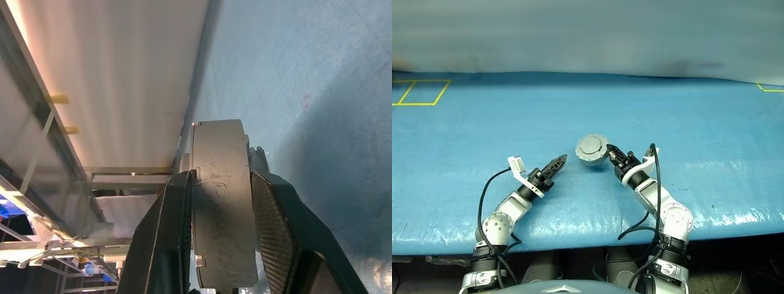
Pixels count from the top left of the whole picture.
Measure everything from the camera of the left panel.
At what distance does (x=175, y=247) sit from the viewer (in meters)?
0.062

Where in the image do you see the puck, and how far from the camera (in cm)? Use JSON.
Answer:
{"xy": [220, 202], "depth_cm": 9.4}

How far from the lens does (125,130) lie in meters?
0.874

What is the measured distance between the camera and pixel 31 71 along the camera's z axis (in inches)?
24.17

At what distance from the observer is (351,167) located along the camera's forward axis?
138mm

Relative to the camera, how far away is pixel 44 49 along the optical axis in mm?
598

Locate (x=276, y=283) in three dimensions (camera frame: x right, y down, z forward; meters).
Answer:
(0.025, 0.040, 0.071)

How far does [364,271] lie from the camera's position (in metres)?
0.122

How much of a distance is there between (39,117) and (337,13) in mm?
767

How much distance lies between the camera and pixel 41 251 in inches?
32.88

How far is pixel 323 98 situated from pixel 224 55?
262 millimetres

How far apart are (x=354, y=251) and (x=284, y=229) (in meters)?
0.098

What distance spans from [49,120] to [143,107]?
28.8 cm

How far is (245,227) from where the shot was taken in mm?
92

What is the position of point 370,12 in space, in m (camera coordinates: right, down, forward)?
(0.096, -0.073, 0.130)

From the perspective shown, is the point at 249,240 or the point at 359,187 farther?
the point at 359,187

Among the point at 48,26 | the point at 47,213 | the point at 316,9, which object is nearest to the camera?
the point at 316,9

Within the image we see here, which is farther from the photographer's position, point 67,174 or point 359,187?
point 67,174
